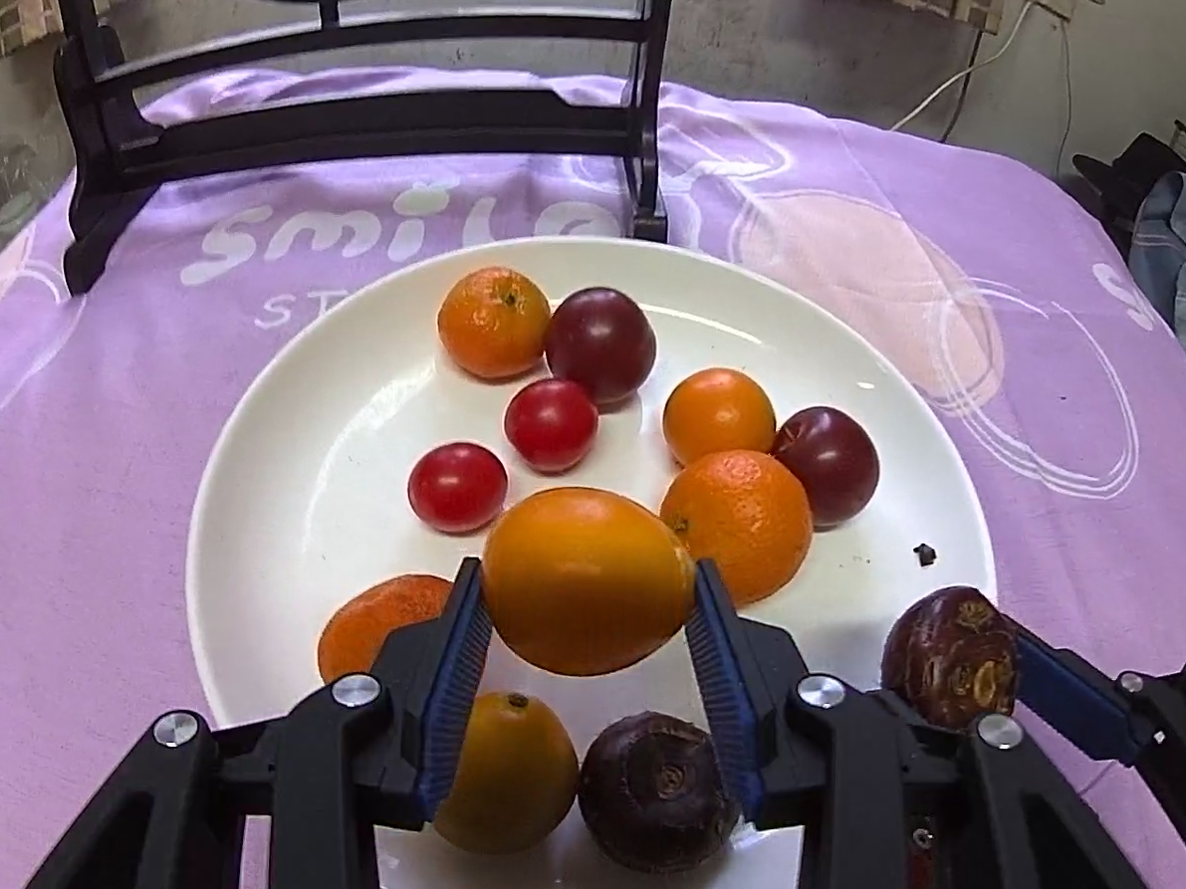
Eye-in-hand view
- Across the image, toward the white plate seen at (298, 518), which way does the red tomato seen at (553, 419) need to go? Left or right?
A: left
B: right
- A
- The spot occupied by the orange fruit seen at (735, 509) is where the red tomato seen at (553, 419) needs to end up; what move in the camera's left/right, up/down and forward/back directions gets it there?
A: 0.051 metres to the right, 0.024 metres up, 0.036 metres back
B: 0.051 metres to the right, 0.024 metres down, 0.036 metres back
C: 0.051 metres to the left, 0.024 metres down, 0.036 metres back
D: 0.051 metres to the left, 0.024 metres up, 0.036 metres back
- B
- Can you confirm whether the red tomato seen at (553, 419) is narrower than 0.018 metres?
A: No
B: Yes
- A
